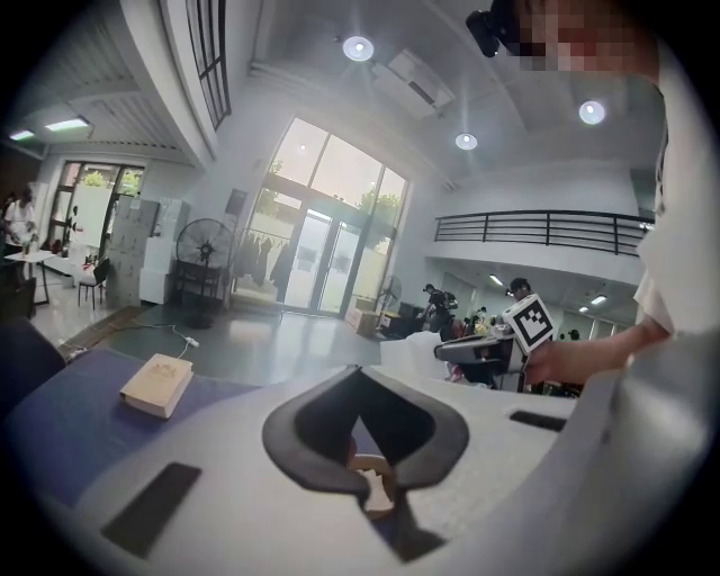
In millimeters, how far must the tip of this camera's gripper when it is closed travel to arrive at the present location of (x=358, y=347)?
4365

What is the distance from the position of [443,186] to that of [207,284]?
30.895 ft

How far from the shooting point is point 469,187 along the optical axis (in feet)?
19.376

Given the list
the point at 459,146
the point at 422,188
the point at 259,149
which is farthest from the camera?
the point at 422,188

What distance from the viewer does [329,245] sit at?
17.863 ft

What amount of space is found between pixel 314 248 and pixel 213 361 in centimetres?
412.3

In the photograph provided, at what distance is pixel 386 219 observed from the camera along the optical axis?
20.686ft

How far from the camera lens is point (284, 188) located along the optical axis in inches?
172.49

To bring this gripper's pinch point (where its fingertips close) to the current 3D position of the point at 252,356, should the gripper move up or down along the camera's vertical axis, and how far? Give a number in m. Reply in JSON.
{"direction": "down", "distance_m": 1.133}

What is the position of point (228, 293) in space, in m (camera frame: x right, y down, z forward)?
(-3.410, 0.250, 3.693)

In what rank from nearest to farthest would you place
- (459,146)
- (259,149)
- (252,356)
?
(252,356)
(259,149)
(459,146)

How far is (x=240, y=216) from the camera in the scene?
11.772 feet

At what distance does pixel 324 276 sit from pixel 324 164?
3.721m

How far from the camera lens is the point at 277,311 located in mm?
4513

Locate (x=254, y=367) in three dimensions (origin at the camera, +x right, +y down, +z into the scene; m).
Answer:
(-1.584, 1.240, 2.111)

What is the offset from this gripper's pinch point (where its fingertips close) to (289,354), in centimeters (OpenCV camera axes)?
(-133.8, 126.0, 272.7)

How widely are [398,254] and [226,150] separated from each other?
6.404 meters

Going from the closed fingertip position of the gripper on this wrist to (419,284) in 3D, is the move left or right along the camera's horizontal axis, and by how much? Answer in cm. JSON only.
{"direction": "right", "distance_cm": 242.2}

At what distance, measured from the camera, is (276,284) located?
15.454 feet

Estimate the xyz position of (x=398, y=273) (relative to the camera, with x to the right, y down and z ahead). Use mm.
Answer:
(1410, -366, 6491)

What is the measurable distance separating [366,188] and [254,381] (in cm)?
633.8

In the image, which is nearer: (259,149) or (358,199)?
(259,149)

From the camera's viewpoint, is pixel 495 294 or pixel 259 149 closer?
pixel 259 149

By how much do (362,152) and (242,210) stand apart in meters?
4.719

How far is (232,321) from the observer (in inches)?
124.60

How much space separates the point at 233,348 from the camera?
2.313 meters

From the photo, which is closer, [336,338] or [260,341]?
[260,341]
